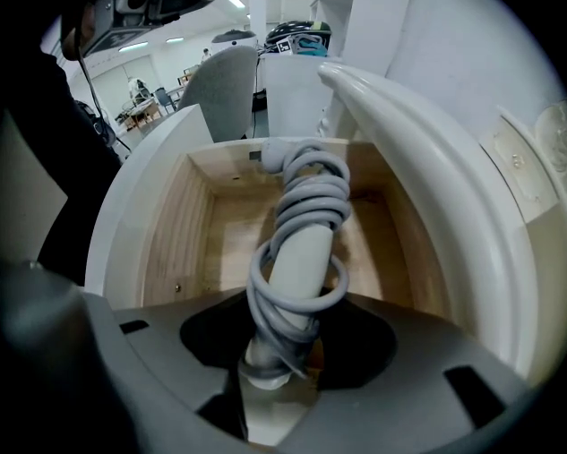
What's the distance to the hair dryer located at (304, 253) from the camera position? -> 3.2 inches.
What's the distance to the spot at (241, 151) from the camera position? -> 4.7 inches.
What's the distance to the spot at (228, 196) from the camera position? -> 7.1 inches.
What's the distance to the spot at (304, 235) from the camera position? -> 3.3 inches.
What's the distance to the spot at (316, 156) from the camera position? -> 3.3 inches.
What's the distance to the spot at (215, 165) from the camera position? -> 5.1 inches.
